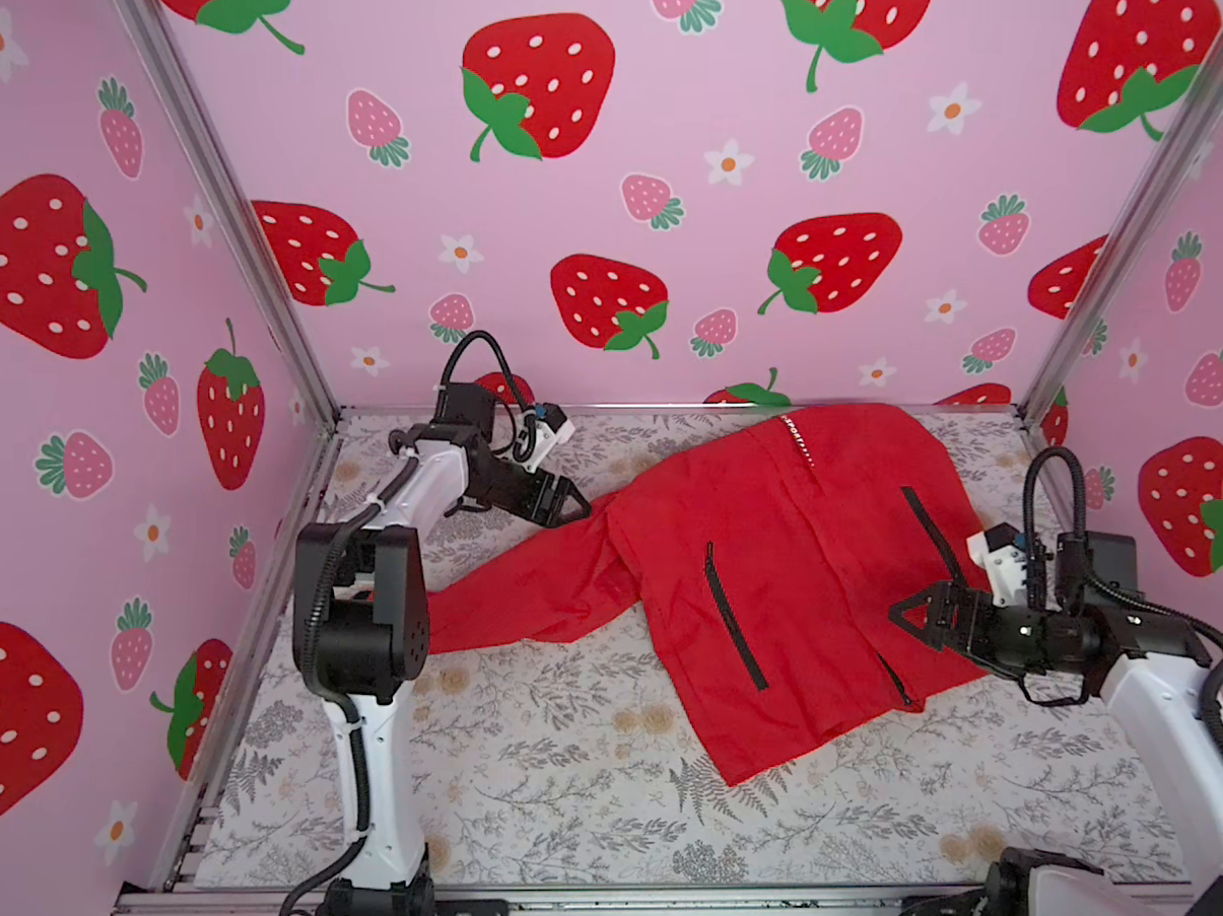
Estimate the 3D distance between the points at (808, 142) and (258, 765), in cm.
100.9
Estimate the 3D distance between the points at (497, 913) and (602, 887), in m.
0.110
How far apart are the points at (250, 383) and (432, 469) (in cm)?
52.0
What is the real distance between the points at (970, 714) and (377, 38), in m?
1.052
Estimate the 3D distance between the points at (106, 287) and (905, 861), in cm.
104.0
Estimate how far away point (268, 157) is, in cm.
94.4
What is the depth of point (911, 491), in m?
1.028
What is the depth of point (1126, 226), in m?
0.993
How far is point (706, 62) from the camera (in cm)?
85.8
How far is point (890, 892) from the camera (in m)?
0.799
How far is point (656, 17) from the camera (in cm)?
82.7
